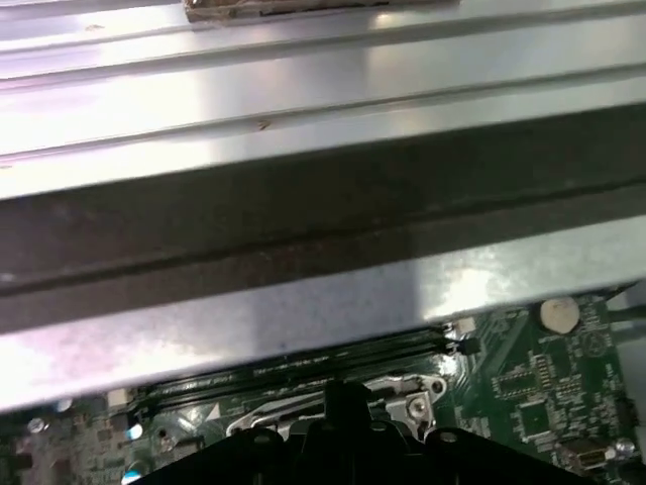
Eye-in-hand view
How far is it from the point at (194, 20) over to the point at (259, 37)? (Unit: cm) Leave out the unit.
4
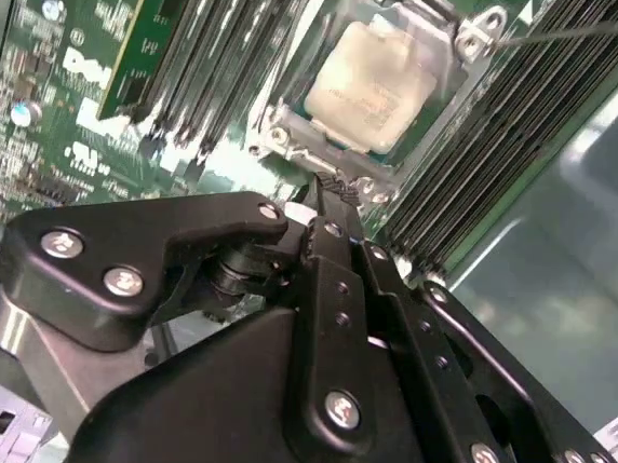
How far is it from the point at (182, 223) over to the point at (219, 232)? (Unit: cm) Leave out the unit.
1
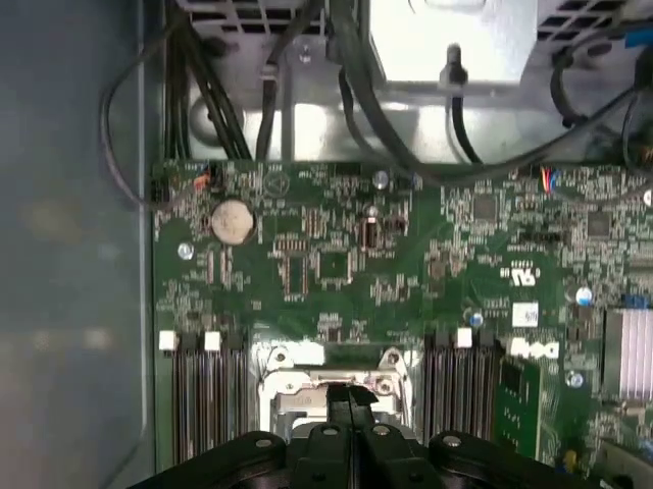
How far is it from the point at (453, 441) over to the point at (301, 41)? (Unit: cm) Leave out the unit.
19
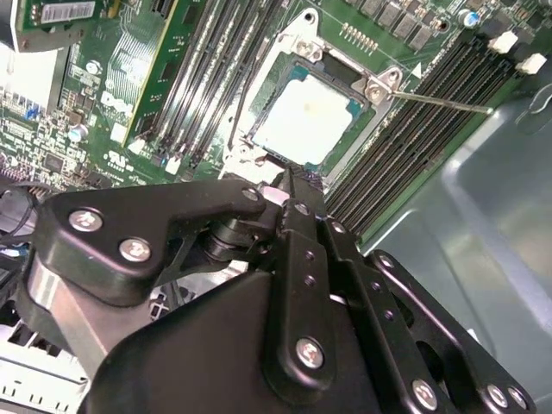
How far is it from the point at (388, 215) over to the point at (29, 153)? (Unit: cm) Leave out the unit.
25
